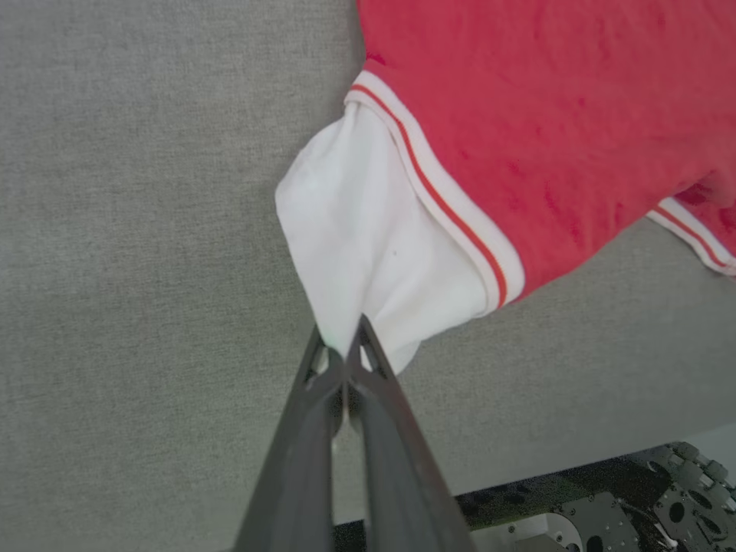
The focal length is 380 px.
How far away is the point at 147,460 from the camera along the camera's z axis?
167 mm

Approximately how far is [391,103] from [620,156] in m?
0.116

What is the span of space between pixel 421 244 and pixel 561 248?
0.066m

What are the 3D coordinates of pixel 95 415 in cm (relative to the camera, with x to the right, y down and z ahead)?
(-12.2, 6.3, 16.1)

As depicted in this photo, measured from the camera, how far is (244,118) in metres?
0.169

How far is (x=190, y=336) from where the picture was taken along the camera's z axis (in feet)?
0.546

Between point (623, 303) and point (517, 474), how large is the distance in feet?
0.368

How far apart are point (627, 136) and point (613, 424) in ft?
0.529

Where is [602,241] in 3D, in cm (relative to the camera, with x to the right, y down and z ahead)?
(10.8, -1.6, 17.8)

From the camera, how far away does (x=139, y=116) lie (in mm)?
161

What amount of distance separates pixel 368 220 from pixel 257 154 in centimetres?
7.1

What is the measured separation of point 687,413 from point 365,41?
286 millimetres

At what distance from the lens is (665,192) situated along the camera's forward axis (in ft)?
0.608

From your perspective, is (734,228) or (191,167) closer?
(191,167)

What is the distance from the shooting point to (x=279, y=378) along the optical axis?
0.574ft

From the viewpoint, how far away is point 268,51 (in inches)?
6.80

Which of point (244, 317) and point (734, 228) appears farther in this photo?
point (734, 228)

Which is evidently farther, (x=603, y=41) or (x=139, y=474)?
(x=603, y=41)

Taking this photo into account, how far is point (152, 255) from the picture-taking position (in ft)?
0.531

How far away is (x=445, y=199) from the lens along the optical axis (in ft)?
0.527

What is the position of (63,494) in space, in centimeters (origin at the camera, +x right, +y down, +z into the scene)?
(-13.8, 10.0, 16.0)
